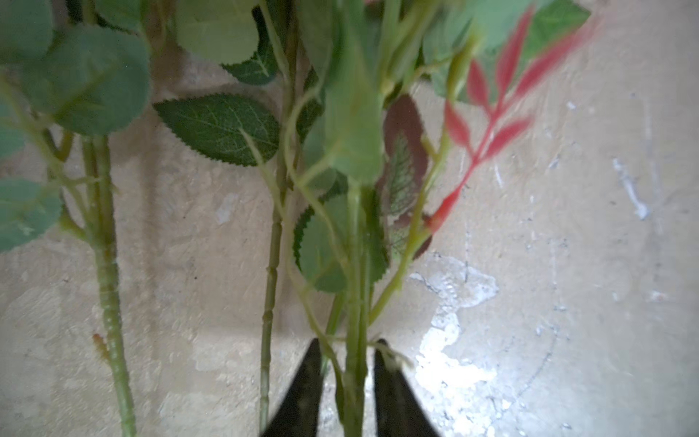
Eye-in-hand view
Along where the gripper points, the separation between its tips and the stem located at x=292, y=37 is 0.067 metres.
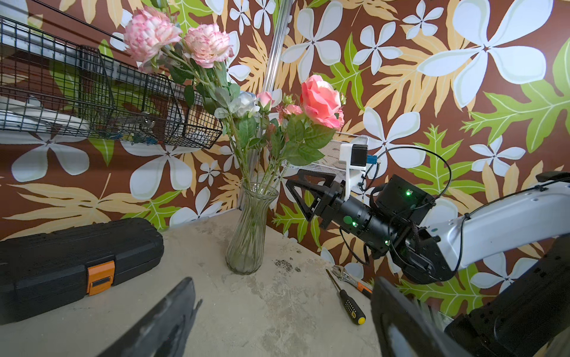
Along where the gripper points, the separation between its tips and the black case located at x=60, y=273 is 0.159 metres.
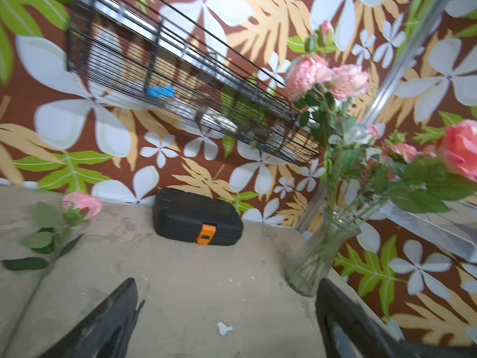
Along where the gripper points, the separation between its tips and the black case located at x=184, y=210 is 0.347 metres.
